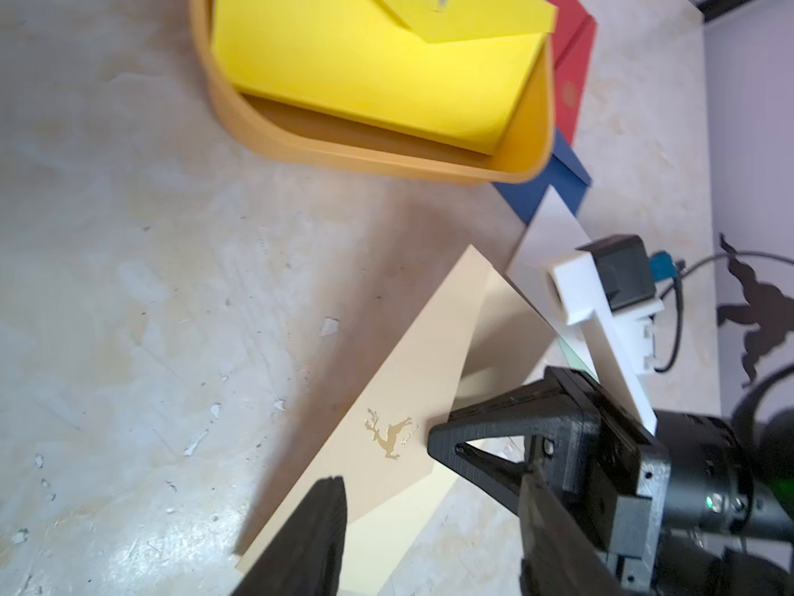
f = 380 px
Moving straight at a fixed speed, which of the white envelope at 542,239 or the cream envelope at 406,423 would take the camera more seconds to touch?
the white envelope
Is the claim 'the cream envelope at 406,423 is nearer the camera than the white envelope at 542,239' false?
no
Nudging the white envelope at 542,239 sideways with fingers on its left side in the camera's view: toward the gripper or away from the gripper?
away from the gripper
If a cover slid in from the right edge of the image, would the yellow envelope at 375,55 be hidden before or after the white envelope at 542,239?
after
